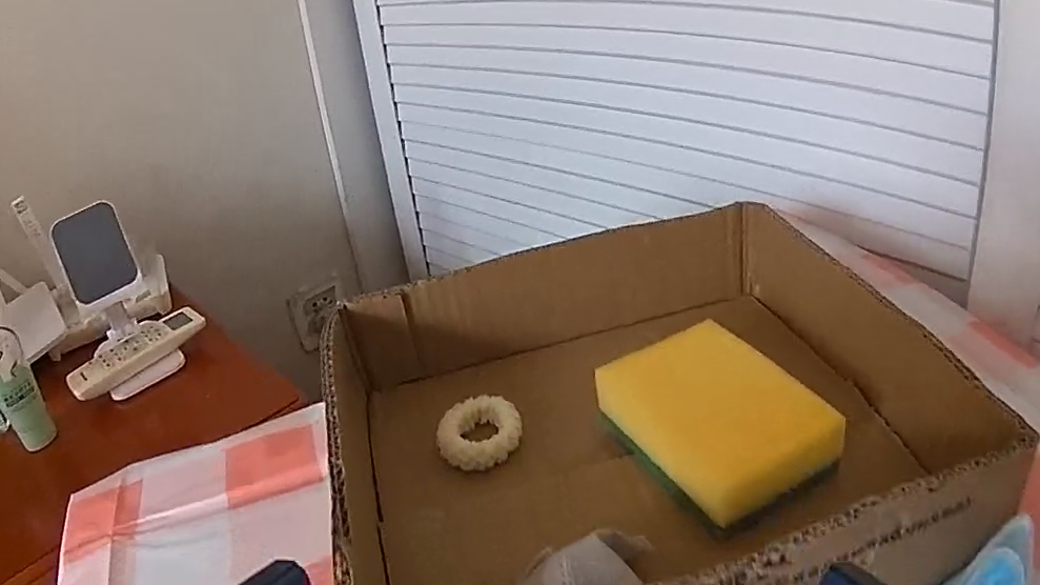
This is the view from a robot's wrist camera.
Question: width of the cream scrunchie? Use meters.
Answer: Edge to edge, the cream scrunchie spans 0.042 metres.

Question: From this vantage point, how far off is the cream scrunchie? Use meters.
Answer: Judging by eye, the cream scrunchie is 0.369 metres from the camera.

Question: The yellow sponge or the pale blue soft toy at pixel x=996, y=581: which one is farther away from the camera?
Answer: Between the yellow sponge and the pale blue soft toy at pixel x=996, y=581, the object deeper in the scene is the yellow sponge.

